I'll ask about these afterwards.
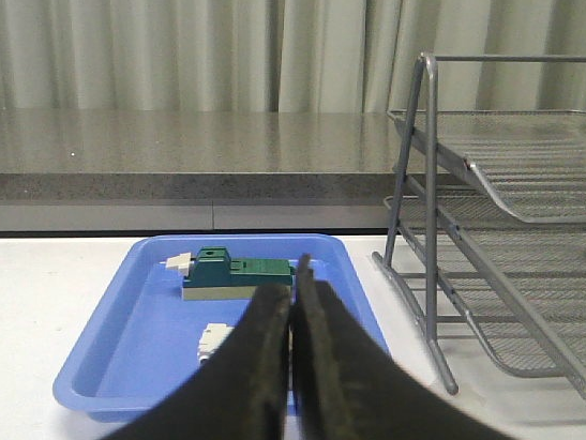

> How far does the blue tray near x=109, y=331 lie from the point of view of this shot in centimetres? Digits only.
49.3
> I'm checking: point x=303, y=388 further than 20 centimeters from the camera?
no
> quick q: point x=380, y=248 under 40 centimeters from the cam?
no
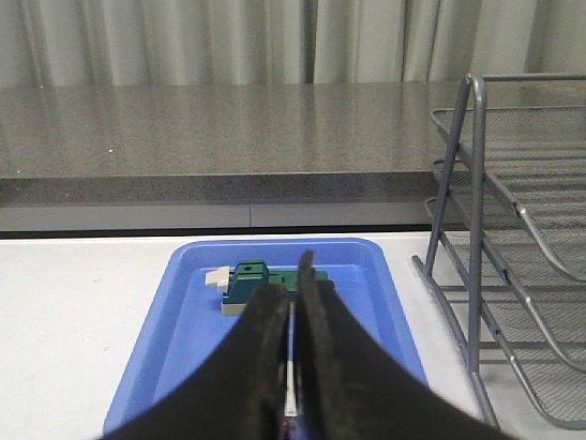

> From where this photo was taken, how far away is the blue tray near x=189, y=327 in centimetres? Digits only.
57.6
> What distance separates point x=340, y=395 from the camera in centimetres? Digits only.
7.2
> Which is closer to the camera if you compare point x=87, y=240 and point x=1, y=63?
point x=87, y=240
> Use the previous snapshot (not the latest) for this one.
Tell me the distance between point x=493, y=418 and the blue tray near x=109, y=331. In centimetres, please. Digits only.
33.8
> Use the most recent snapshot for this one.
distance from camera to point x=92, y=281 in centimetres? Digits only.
67.0
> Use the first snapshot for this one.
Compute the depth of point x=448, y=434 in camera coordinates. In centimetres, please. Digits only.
6.4
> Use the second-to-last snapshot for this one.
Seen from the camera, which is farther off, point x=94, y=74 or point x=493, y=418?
point x=94, y=74
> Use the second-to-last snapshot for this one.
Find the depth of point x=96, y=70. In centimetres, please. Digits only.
125.7
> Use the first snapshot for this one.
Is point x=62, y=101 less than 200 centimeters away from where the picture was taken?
yes
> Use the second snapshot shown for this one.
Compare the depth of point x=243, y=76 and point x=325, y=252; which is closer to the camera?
point x=325, y=252
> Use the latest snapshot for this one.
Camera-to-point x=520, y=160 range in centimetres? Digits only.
57.8
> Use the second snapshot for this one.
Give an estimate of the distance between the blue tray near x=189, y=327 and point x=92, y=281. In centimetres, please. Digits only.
17.4
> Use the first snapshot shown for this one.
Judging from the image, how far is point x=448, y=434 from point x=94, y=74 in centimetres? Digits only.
134.5
